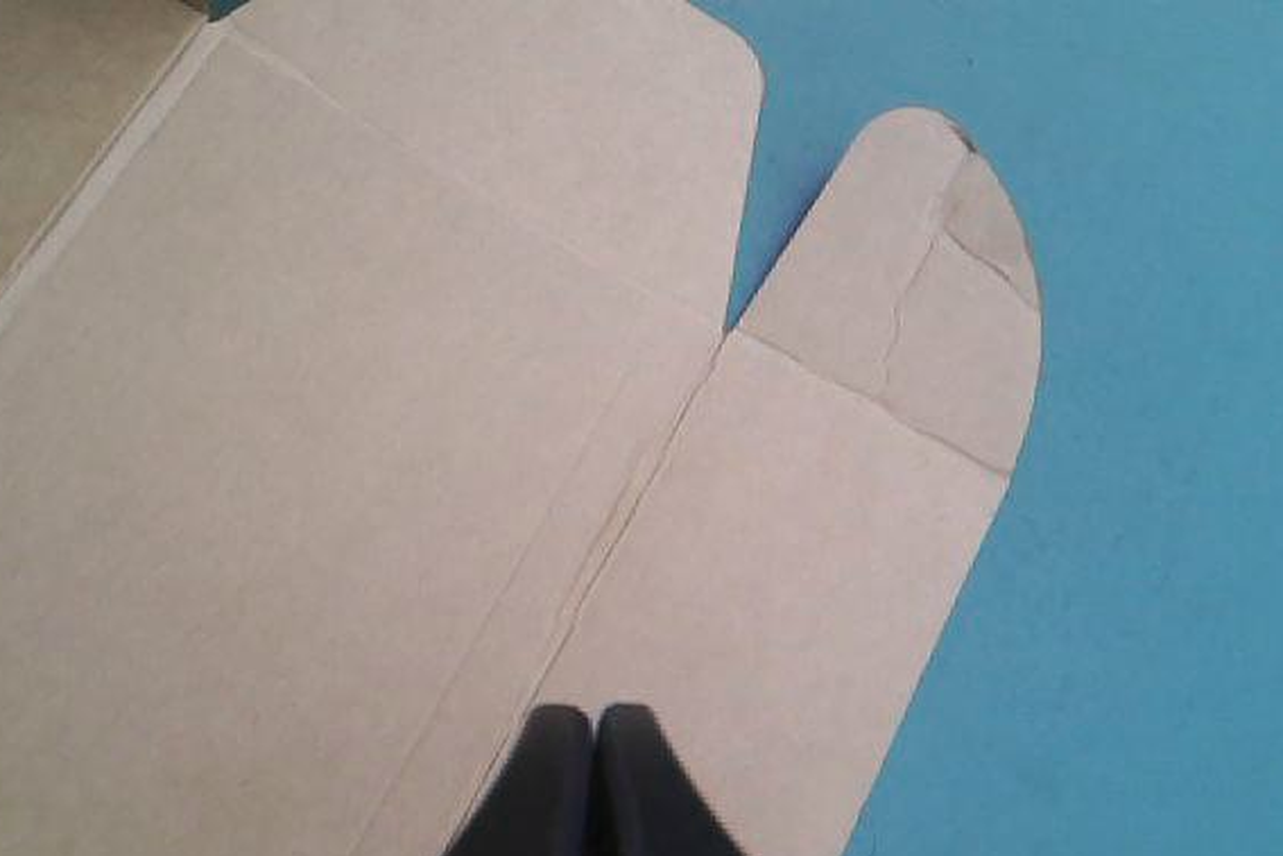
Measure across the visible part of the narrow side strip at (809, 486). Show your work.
Actual span ≈ 9.9 cm
Edges: (682, 425), (969, 564)
Apparent span = sqrt((969 - 682)^2 + (564 - 425)^2) = 319 px
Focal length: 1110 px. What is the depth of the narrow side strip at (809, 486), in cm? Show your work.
Depth = focal length * actual span / apparent span = 1110 * 9.9 / 319 = 34.4 cm
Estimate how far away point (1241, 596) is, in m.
0.358
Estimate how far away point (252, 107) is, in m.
0.341
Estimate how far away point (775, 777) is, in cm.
32.3
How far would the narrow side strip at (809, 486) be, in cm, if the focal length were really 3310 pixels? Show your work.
Depth = focal length * actual span / apparent span = 3310 * 9.9 / 319 = 102.7 cm
